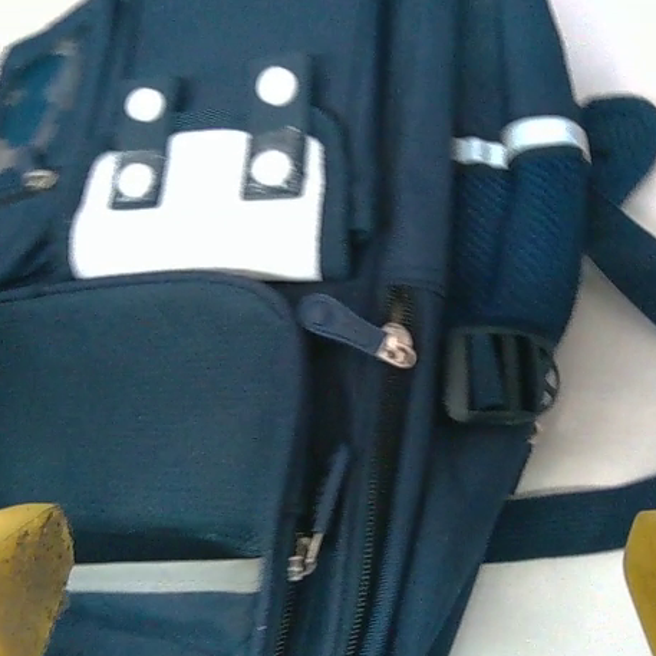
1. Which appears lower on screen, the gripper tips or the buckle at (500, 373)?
The gripper tips.
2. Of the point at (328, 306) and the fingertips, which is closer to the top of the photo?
The point at (328, 306).
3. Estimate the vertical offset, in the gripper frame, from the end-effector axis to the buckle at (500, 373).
Down: 0.023m.
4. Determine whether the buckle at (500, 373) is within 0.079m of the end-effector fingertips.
No.
